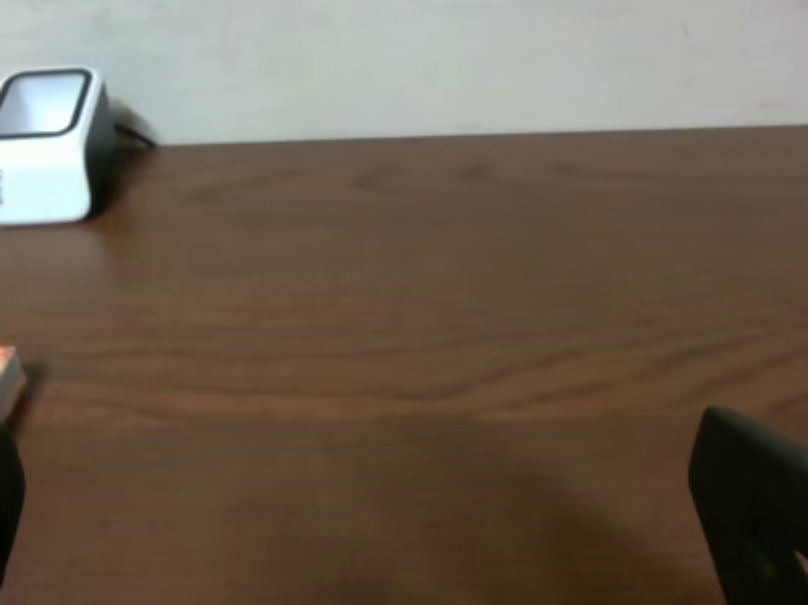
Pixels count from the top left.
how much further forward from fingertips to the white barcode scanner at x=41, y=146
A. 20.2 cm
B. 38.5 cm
B. 38.5 cm
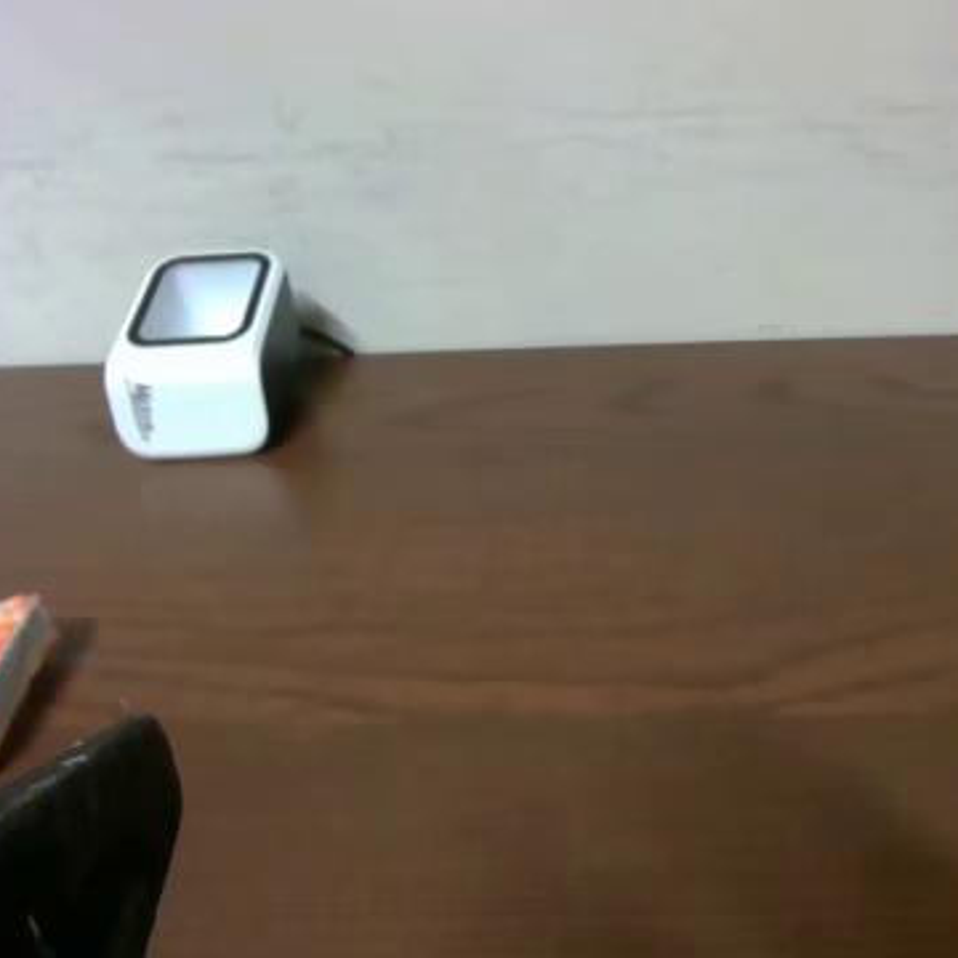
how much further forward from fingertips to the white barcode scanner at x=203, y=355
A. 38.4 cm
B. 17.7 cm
A. 38.4 cm
